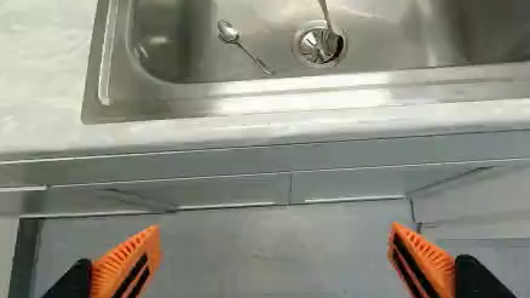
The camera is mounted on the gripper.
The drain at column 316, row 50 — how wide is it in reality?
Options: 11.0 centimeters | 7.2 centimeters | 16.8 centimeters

11.0 centimeters

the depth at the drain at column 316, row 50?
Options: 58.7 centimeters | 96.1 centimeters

58.7 centimeters

